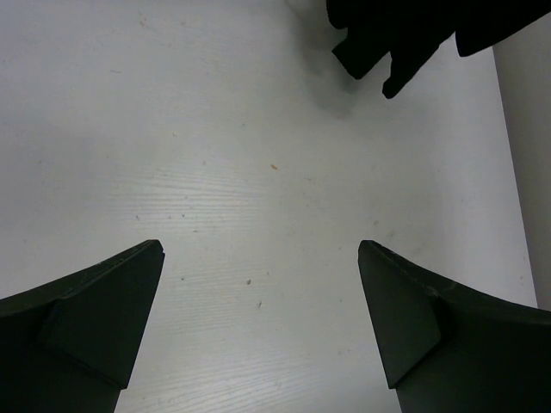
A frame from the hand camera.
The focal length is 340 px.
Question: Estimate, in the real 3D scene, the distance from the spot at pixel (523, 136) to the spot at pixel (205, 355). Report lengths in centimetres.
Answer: 71.7 cm

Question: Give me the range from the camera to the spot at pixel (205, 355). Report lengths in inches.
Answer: It's about 12.8 in away.

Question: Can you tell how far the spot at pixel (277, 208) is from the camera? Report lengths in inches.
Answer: 15.3 in or so.

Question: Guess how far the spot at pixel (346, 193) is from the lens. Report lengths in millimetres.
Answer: Roughly 440 mm from the viewpoint.

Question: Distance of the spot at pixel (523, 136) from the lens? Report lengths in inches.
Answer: It's roughly 26.2 in from the lens.

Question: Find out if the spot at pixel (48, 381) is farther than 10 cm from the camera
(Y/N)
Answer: N

